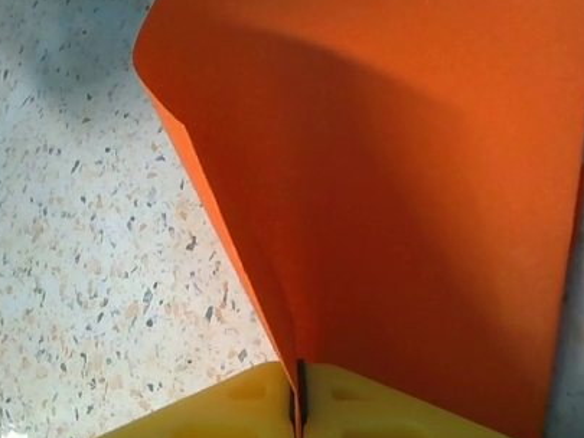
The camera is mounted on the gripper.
Prompt: Is the surface at (294, 432) more in the foreground than the orange paper near (405, 121)? True or false?
Response: true

Prompt: Is the surface at (69, 339) more in the foreground than the surface at (332, 281)? True or false?
Response: false

Prompt: Is the surface at (574, 222) more in the foreground than the surface at (328, 277)? True or false?
Response: true

Prompt: Checking: how far is the surface at (463, 16) from my camera right now (cm)?
Response: 9.6 centimetres

Prompt: Could you estimate how far the surface at (339, 61) is from the camera (cm)?
Response: 11.1 centimetres

Prompt: Give the 3D distance separating the surface at (69, 339) and the orange paper near (405, 121). Give it in cm.
Response: 10.6 centimetres

Prompt: Could you work out the distance between the surface at (339, 61) and the surface at (332, 281) (cm)?
Response: 4.4 centimetres

